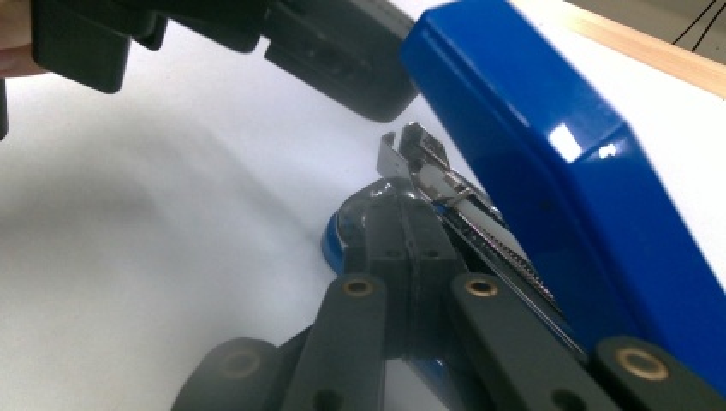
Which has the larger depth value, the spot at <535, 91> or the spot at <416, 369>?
the spot at <416, 369>
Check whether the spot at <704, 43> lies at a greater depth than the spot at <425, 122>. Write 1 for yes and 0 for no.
1
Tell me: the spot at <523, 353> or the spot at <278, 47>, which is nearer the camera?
the spot at <523, 353>
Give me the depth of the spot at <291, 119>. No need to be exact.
approx. 177 millimeters
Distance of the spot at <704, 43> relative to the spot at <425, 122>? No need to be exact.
approx. 1248 millimeters
